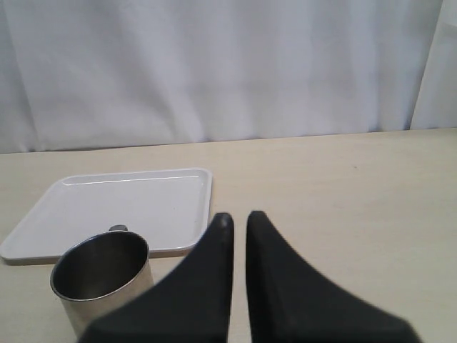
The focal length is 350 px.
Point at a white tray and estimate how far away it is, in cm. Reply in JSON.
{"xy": [162, 205], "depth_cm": 53.9}
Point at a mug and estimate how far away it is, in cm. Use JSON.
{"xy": [103, 271], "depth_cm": 35.8}
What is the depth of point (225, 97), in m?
0.69
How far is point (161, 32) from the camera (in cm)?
62.8
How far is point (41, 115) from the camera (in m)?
0.71
